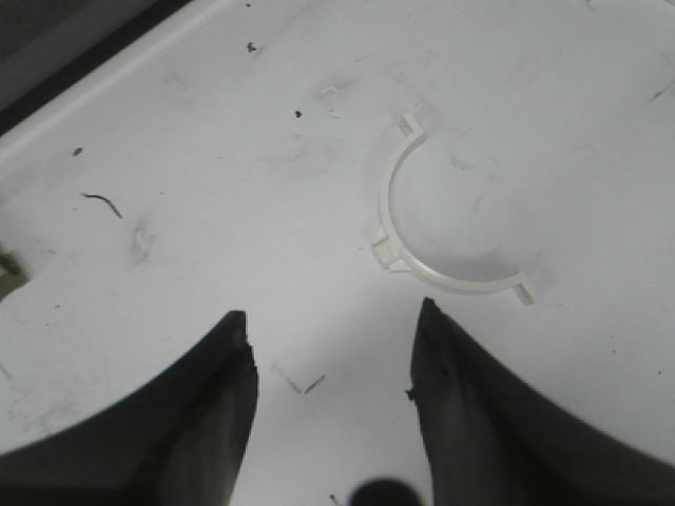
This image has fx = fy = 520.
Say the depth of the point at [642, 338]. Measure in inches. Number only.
12.8
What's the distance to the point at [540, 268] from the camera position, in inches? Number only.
13.3
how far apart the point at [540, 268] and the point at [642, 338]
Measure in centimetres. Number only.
7.4
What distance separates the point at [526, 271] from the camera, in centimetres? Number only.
33.8
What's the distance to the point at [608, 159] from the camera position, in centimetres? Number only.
35.2
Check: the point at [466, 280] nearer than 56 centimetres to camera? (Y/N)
Y
